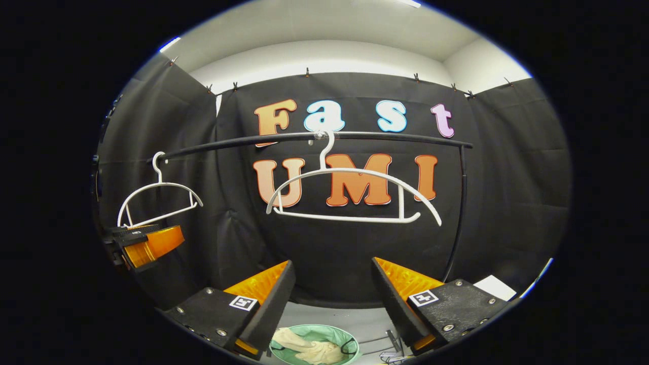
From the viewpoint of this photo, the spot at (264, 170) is 97 centimeters away.
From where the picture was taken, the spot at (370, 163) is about 90 centimeters away.
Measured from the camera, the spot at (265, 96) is 94 centimeters away.
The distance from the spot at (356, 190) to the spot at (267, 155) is 60 centimeters.
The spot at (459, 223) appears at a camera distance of 37 centimeters.
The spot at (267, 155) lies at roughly 96 centimeters from the camera.
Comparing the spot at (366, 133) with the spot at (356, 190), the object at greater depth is the spot at (356, 190).
